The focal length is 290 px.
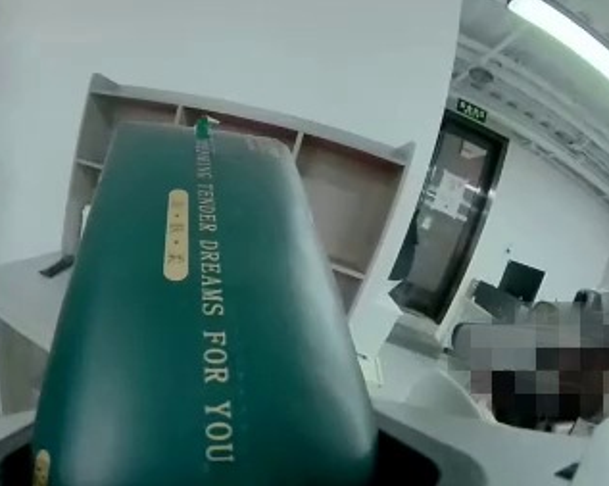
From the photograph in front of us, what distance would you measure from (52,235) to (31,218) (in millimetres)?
142

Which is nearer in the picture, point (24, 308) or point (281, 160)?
point (281, 160)

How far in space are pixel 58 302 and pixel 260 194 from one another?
702 millimetres

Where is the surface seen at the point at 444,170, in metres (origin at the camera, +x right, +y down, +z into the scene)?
(1.489, -0.756, 3.135)

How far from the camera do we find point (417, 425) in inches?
3.39

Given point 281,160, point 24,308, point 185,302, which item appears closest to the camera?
point 185,302

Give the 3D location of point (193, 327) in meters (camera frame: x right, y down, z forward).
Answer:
(-0.030, 0.024, 0.074)

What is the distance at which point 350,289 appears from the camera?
0.784 metres

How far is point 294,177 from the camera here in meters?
0.137

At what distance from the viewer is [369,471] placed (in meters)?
0.071

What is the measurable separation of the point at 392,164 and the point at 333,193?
179mm

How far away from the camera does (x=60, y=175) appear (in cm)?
79.5

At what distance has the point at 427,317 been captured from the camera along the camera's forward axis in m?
3.284

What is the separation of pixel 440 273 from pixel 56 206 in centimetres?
355.7

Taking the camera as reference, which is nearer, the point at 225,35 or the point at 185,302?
the point at 185,302

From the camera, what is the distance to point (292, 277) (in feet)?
0.328

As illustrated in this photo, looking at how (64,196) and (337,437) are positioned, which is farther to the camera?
(64,196)

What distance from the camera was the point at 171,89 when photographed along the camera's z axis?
0.784 m

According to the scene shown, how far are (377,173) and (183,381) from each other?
2.705 ft

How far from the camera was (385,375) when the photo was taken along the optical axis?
4.266 ft

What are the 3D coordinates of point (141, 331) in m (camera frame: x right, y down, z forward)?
(-0.043, 0.024, 0.067)

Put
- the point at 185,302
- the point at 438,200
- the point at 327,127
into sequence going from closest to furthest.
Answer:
the point at 185,302 → the point at 327,127 → the point at 438,200

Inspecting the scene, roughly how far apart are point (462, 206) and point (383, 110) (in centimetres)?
280.5
